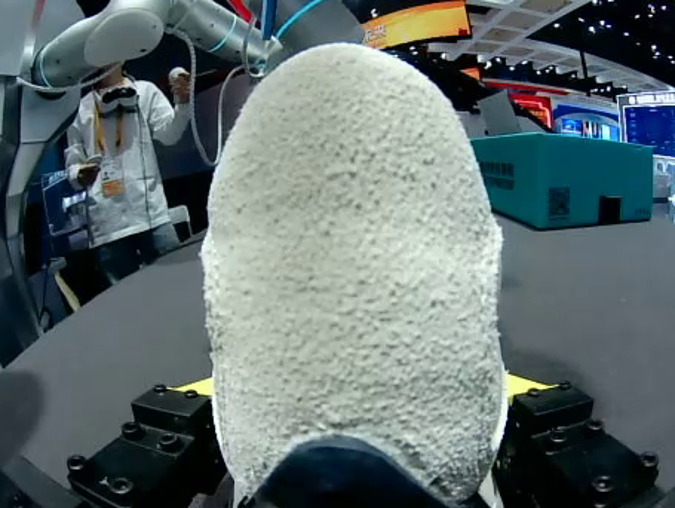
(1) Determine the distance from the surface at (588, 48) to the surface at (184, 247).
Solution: 739.3 cm
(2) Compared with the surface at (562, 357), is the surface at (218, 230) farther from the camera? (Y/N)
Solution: N
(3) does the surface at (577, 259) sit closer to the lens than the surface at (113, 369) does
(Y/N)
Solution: N
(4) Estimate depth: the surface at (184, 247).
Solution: It's roughly 54.4 cm from the lens.
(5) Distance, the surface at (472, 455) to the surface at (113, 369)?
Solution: Around 23.7 cm, point to point.
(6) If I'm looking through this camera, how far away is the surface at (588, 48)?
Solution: Roughly 373.7 cm.
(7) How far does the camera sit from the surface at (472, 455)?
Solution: Roughly 4.9 cm.
